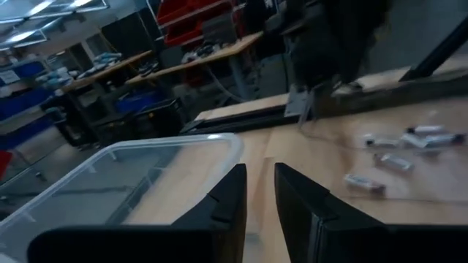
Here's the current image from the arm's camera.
Hand cam up/down from the tool axis for the silvery battery @ <356, 181>: down
the silvery-grey battery @ <387, 160> left/right of gripper: right
the small battery @ <423, 131> left-right offset relative to the gripper: 285 millimetres to the right
side shift to align with the silvery battery @ <356, 181>: 154 millimetres to the right
